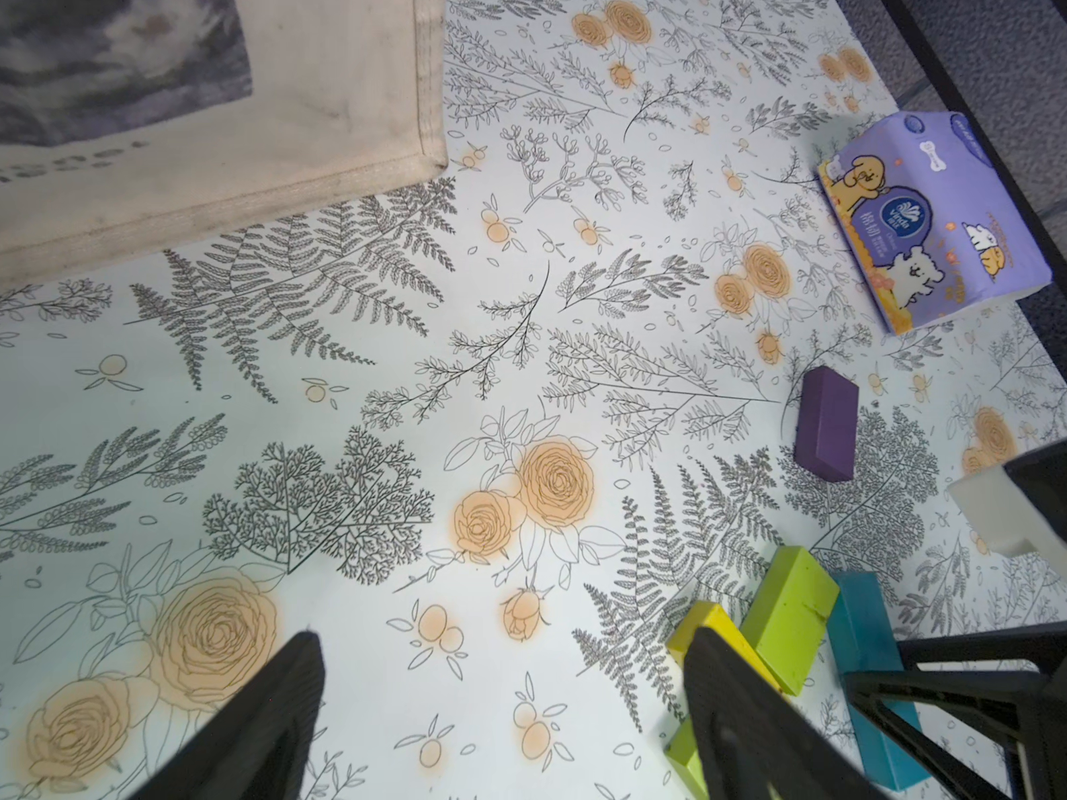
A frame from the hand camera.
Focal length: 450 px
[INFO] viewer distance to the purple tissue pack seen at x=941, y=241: 29.5 centimeters
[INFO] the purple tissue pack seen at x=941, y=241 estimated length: 13.3 centimeters
